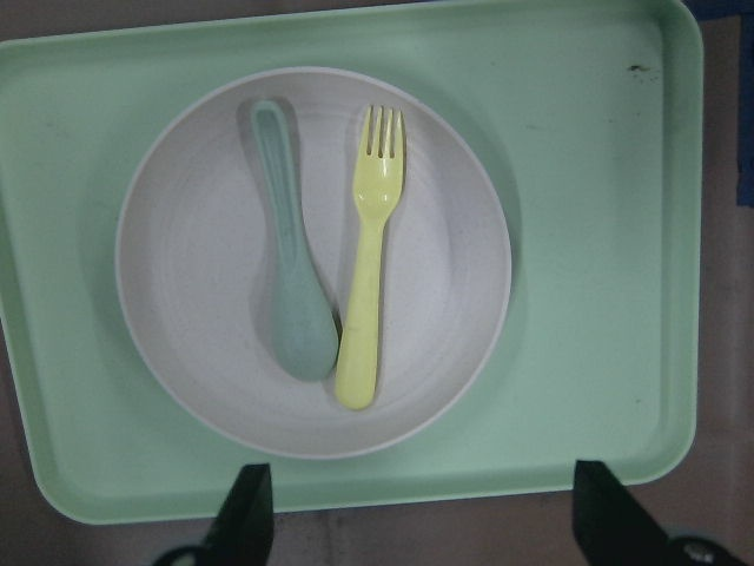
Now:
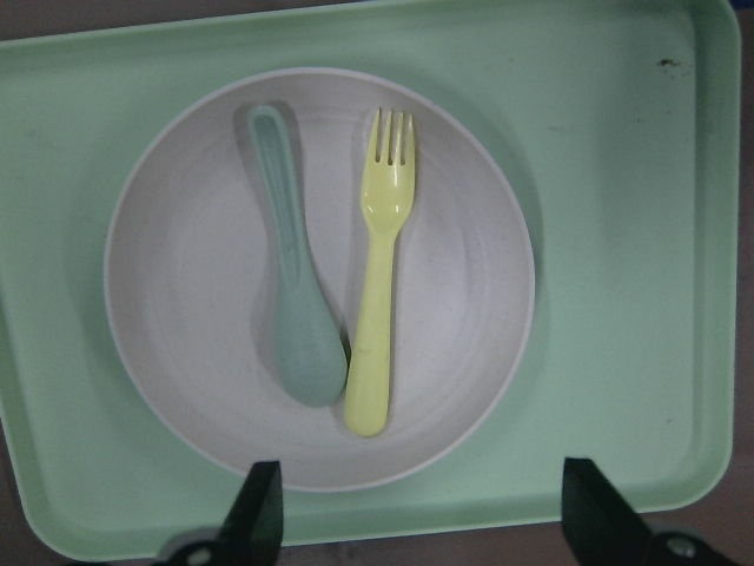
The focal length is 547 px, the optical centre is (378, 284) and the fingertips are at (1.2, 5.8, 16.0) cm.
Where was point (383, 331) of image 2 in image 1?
[371, 310]
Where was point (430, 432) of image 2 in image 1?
[415, 405]
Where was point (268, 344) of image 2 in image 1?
[265, 322]
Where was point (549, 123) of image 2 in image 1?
[528, 121]
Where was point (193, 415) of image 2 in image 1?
[195, 386]
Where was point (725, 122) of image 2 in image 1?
[689, 122]
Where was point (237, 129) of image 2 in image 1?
[240, 122]
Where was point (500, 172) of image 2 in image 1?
[480, 165]
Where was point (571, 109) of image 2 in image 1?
[548, 108]
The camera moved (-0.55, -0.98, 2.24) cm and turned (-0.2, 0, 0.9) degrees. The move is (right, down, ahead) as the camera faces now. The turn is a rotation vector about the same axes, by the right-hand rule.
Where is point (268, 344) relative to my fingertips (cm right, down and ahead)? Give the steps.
In image 1: (265, 322)
Lens distortion: small
Without the rotation = (265, 322) rotated by (0.2, 0, -0.9) degrees = (266, 322)
Shift in y = 322 − 344 = -22 px
Pixels from centre = 322 − 284 = 38 px
Depth = (focal length × move down − pixels from centre × move ahead) / shift = (547 × (-0.98) − 38 × 2.24) / (-22) = (-536.06 − 85.12) / (-22) = -621.18 / (-22) = 28.2 cm
Right of the camera = (x − centre x) × depth / focal length = (268 − 378) × 28.2 / 547 = -5.7 cm
Down from the camera = (y − centre y) × depth / focal length = (344 − 284) × 28.2 / 547 = 3.1 cm
From the fingertips = (right, down, depth) − fingertips = (-5.7, 3.1, 28.2) − (1.2, 5.8, 16.0) = (-6.9, -2.7, 12.2) cm
Between the fingers? no
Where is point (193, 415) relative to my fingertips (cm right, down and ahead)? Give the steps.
In image 1: (195, 386)
Lens distortion: small
Without the rotation = (195, 386) rotated by (0.2, 0, -0.9) degrees = (197, 387)
Shift in y = 387 − 415 = -28 px
Pixels from centre = 387 − 284 = 103 px
Depth = (focal length × move down − pixels from centre × move ahead) / shift = (547 × (-0.98) − 103 × 2.24) / (-28) = (-536.06 − 230.72) / (-28) = -766.78 / (-28) = 27.4 cm
Right of the camera = (x − centre x) × depth / focal length = (193 − 378) × 27.4 / 547 = -9.3 cm
Down from the camera = (y − centre y) × depth / focal length = (415 − 284) × 27.4 / 547 = 6.6 cm
From the fingertips = (right, down, depth) − fingertips = (-9.3, 6.6, 27.4) − (1.2, 5.8, 16.0) = (-10.5, 0.8, 11.4) cm
Between the fingers? no
